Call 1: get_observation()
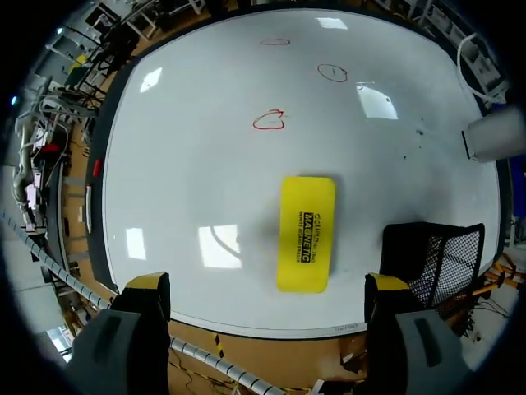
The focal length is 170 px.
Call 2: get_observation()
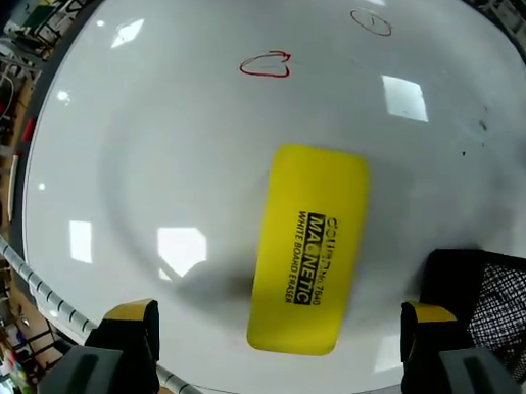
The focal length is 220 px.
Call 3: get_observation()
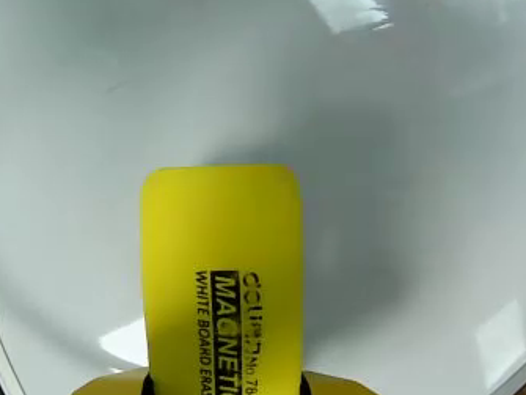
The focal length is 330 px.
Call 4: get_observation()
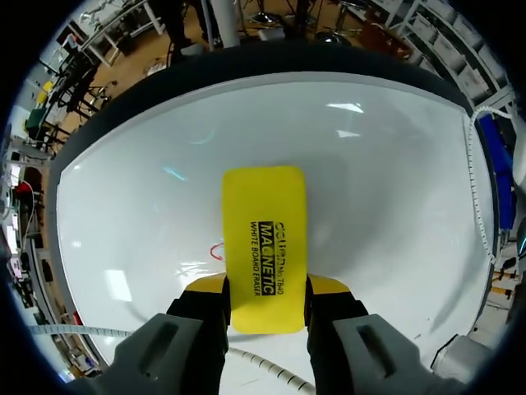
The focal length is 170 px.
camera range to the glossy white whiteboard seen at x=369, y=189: 12 cm
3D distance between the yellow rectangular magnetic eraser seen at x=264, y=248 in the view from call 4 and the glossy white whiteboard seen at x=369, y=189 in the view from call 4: 10 cm
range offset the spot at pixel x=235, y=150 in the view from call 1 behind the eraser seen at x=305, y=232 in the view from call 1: 4 cm
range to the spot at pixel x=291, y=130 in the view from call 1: 18 cm
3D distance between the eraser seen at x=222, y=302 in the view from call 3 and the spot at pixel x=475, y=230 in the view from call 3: 15 cm
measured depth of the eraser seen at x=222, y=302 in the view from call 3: 9 cm
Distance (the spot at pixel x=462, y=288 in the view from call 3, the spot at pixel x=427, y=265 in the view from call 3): 3 cm
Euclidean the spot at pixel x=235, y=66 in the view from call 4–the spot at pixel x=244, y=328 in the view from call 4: 23 cm
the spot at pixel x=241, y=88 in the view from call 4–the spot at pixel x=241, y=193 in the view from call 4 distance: 11 cm
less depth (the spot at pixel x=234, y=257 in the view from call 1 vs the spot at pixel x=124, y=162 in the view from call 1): the spot at pixel x=234, y=257 in the view from call 1
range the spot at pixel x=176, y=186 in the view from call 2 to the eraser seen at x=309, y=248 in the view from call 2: 9 cm
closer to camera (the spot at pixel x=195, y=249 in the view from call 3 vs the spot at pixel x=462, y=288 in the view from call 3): the spot at pixel x=195, y=249 in the view from call 3
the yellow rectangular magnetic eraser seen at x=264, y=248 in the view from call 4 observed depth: 9 cm
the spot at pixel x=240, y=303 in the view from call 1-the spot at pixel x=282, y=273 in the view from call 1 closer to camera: the spot at pixel x=282, y=273 in the view from call 1
